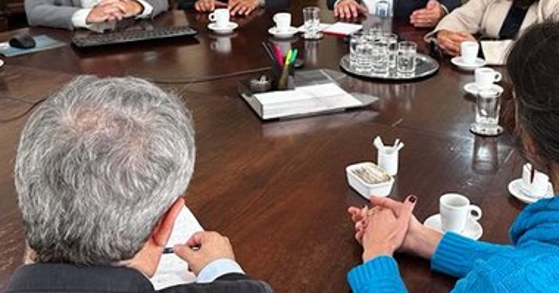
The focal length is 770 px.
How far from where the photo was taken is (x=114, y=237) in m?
0.95

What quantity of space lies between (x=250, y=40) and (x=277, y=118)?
873mm

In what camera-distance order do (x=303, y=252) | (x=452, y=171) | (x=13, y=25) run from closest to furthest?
(x=303, y=252)
(x=452, y=171)
(x=13, y=25)

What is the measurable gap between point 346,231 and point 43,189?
0.65 meters

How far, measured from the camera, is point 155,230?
1.00 m

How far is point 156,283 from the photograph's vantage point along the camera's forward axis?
1.30 metres

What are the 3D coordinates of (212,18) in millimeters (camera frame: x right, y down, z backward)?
(-259, -500, -3012)

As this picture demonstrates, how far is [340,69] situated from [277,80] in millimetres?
316

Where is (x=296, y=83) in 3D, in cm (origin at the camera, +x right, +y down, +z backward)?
(5, -19, -226)

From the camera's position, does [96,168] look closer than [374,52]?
Yes

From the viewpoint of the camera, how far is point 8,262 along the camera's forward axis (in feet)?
4.51

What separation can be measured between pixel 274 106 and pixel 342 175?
16.3 inches

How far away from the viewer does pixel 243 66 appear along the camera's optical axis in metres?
2.48

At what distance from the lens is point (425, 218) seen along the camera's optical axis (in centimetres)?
147

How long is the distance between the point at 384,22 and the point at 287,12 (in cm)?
43

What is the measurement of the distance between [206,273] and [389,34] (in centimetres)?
167

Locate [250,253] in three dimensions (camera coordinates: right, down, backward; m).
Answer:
(-0.05, 0.19, -1.37)

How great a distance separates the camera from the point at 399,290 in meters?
1.18

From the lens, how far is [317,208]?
5.02 feet

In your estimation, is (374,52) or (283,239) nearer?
(283,239)

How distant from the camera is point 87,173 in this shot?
93cm

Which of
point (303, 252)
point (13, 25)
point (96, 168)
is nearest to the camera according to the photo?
point (96, 168)

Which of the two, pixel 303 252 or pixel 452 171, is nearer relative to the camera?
pixel 303 252
